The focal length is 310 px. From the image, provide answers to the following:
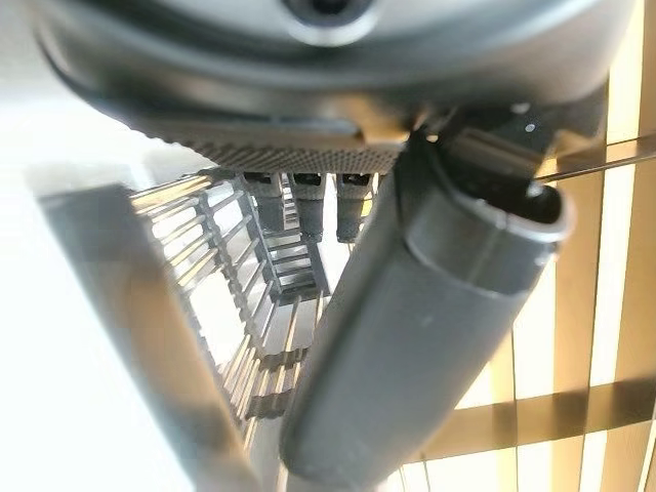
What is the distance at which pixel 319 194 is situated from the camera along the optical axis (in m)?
0.151

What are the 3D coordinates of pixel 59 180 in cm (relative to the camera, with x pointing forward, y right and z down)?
(15.3, -13.8, -3.9)

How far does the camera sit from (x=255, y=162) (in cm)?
8.2

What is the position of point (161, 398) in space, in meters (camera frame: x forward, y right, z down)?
(0.111, -0.064, 0.049)

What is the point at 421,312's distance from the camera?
0.180 feet

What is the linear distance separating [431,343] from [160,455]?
0.098 metres

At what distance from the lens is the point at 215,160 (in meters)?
0.079

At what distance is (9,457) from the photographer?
8.6 cm

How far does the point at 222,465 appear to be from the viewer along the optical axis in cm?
12.9

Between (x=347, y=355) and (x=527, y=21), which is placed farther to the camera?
(x=347, y=355)

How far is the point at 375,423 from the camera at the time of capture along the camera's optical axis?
6.7 centimetres

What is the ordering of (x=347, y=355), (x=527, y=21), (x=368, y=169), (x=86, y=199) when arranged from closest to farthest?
(x=527, y=21)
(x=347, y=355)
(x=368, y=169)
(x=86, y=199)

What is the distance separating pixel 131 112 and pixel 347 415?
7.1 centimetres

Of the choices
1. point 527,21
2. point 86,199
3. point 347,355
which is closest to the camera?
point 527,21

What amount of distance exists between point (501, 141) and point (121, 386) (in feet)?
0.402

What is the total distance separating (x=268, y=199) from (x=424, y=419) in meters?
0.104

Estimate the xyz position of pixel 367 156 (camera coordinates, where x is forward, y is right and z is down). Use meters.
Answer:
(0.074, 0.006, -0.025)

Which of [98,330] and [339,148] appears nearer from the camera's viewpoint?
[339,148]

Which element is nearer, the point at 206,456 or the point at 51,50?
the point at 51,50

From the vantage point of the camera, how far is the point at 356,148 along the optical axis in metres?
0.068

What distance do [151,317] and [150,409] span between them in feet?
0.129

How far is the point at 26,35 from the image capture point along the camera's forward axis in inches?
3.26
